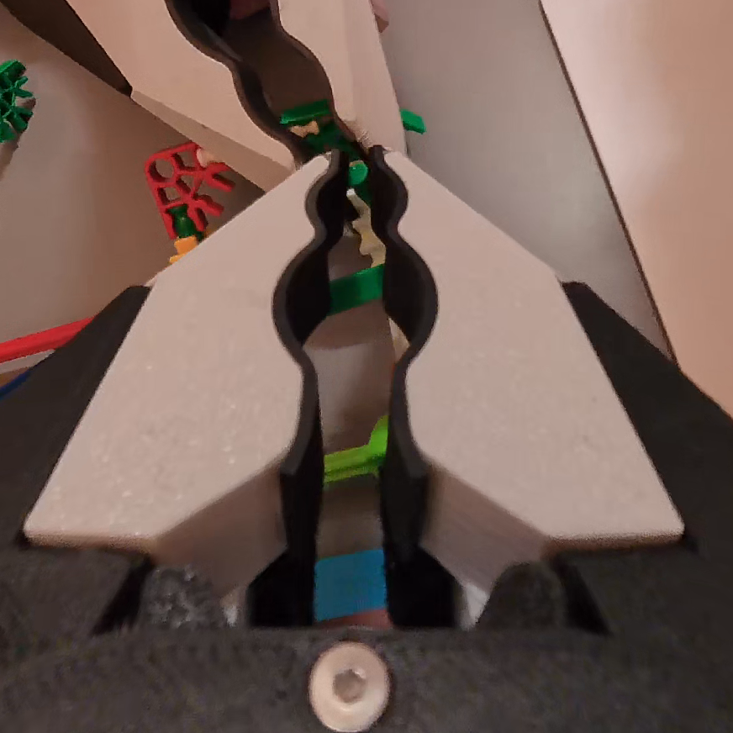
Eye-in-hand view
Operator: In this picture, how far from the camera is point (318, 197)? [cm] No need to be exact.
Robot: 11
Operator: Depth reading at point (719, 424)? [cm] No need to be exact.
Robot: 8
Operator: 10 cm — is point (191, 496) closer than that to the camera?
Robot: yes
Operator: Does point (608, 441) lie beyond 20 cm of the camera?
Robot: no
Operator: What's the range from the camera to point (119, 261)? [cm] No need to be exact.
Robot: 22
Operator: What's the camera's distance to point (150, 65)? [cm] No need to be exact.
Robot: 15
